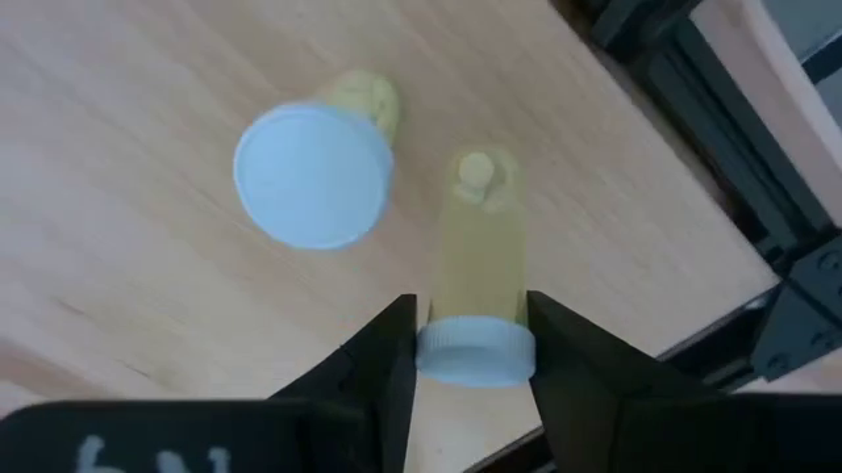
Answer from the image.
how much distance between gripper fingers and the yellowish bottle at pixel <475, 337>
2.4 centimetres
